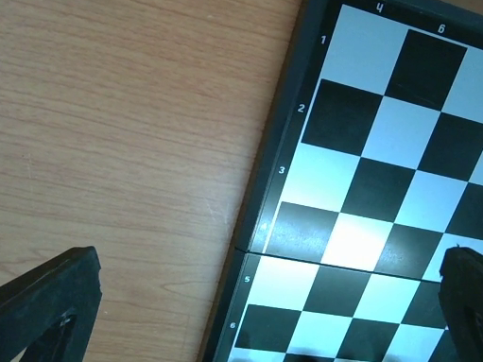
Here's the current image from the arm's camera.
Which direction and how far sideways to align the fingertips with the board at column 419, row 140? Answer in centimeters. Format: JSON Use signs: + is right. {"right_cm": 7.4}
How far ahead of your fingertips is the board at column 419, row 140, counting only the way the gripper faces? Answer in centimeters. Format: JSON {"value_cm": 9.4}
